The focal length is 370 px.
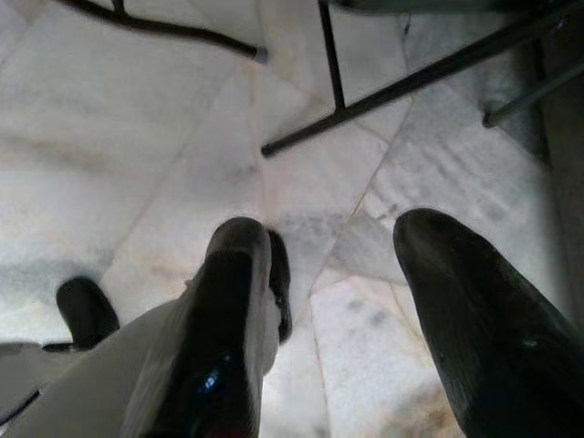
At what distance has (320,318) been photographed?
2.159 ft

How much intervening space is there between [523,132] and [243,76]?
547mm

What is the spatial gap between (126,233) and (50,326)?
197 millimetres

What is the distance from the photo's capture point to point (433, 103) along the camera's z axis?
693 millimetres

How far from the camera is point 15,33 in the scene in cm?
61.9

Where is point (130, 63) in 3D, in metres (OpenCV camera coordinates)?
(-0.283, -0.267, 0.633)

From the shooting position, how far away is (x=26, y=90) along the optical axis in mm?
617

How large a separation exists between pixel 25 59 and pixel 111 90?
15.0 centimetres

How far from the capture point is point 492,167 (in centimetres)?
70.4

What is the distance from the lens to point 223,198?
644 mm

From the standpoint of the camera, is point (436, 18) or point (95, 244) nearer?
point (95, 244)

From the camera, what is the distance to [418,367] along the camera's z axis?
0.673 metres

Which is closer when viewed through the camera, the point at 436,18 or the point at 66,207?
the point at 66,207

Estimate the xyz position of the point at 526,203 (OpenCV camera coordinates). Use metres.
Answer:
(0.452, -0.026, 0.711)

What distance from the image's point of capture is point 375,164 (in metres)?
0.677

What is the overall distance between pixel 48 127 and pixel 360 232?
0.569 meters

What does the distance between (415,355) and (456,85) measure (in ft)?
1.682

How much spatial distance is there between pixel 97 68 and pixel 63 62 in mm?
56

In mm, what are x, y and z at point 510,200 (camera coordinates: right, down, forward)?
(418, -33, 707)

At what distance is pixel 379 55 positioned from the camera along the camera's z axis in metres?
0.683
